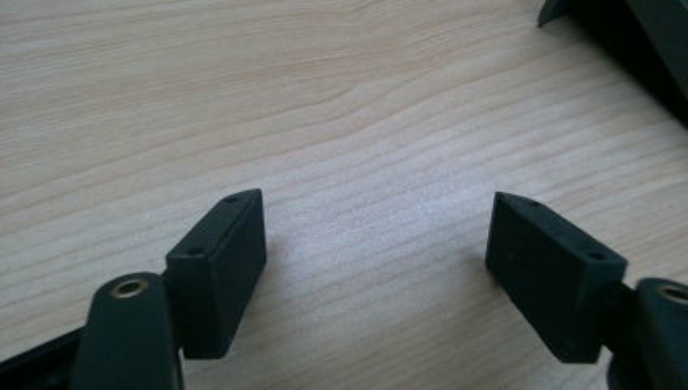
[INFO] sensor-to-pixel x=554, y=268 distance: 7.1 centimeters
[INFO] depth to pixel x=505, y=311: 10.7 centimeters
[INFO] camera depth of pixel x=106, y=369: 4.6 centimeters
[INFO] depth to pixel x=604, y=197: 12.7 centimeters
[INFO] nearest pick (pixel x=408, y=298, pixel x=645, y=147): pixel x=408, y=298
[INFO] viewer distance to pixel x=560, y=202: 12.6 centimeters
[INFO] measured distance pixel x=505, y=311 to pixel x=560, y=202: 4.7 centimeters
